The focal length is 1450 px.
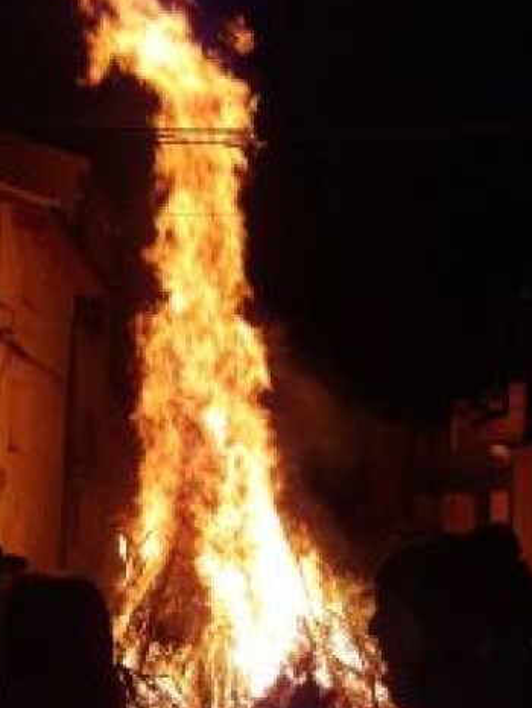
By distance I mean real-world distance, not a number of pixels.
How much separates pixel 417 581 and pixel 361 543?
3701 cm

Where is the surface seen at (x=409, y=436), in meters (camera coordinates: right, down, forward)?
(4.08, 2.36, 41.10)

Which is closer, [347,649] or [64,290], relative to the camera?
[347,649]

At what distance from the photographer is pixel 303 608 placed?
62.0 ft

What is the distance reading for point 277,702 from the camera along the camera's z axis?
53.9ft

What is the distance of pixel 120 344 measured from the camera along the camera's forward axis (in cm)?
3271

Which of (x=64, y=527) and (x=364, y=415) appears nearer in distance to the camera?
(x=64, y=527)

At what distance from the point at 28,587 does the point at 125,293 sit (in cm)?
2758

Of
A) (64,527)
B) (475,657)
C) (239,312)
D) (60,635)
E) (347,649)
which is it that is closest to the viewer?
(475,657)

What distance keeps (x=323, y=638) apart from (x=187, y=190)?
7039 millimetres

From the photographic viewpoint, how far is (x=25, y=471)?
22.4m

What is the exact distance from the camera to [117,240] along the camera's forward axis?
32.4 m

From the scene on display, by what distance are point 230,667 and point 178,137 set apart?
271 inches

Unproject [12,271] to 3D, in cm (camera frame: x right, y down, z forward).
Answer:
(-362, -118, 2073)

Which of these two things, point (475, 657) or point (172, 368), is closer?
point (475, 657)

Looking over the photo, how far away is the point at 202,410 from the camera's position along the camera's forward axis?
21.2 metres

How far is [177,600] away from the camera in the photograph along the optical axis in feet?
60.6

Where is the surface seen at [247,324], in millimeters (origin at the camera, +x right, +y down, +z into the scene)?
(-288, -447, 21933)

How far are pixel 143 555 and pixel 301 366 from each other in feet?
63.3

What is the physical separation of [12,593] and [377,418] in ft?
116

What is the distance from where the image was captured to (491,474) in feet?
92.0

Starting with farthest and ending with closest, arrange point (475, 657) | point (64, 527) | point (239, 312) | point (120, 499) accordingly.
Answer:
point (120, 499)
point (64, 527)
point (239, 312)
point (475, 657)

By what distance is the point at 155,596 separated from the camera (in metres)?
18.5
